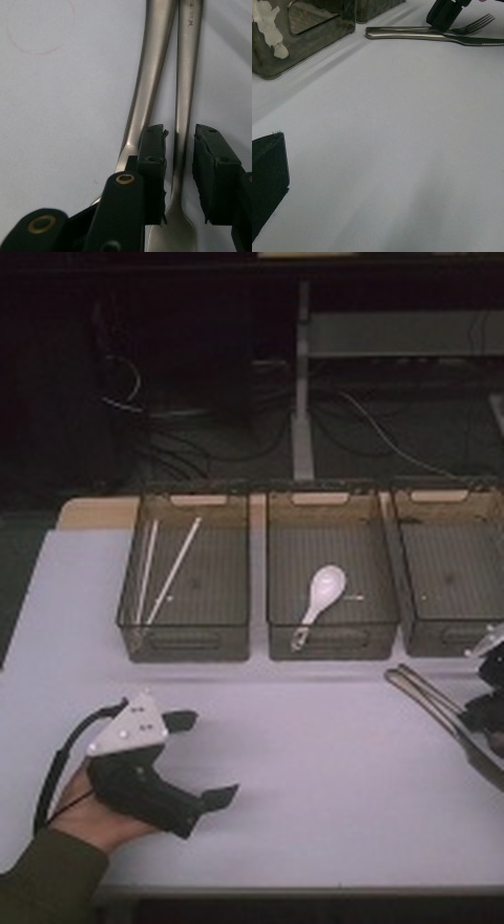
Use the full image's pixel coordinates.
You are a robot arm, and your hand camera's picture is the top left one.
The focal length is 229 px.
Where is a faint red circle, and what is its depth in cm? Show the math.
Location: (40, 25)
Endpoints: (7, 27), (70, 27)
Size in the image = 70 - 7 = 63 px
Physical size ~ 3.6 cm
Distance from the camera = focal length * physical size / size in the image = 229 * 3.6 / 63 = 13.1 cm
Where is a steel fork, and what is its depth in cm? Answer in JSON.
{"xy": [184, 95], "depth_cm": 11.5}
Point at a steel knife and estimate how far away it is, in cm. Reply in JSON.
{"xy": [151, 68], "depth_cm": 11.7}
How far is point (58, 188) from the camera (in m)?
0.115
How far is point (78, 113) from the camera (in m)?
0.119
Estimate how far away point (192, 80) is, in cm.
11.6
